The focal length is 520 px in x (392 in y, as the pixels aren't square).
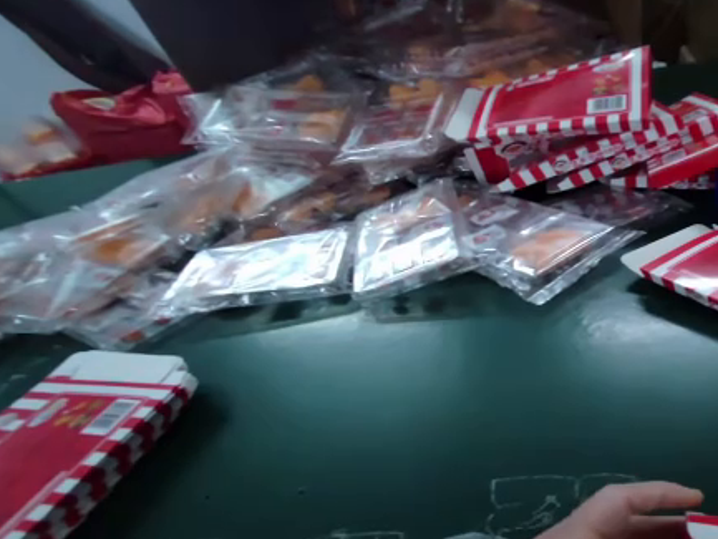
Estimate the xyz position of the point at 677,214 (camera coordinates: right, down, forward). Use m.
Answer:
(0.333, -0.085, 0.500)

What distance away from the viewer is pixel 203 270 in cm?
69.6

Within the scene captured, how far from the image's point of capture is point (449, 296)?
564mm

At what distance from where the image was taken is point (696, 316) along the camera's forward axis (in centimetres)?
38.8

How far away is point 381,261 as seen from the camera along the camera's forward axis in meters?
0.592

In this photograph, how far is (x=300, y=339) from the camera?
1.880ft

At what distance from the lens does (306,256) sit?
2.167 feet

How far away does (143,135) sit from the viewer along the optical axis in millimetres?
2361

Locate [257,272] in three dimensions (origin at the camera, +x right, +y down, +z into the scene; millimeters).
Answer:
(-105, 7, 660)

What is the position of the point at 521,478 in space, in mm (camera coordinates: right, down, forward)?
(102, 183, 316)

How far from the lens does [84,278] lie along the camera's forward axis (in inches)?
30.46

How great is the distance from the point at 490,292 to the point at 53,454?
0.397 m

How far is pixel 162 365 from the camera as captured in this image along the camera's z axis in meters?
0.545
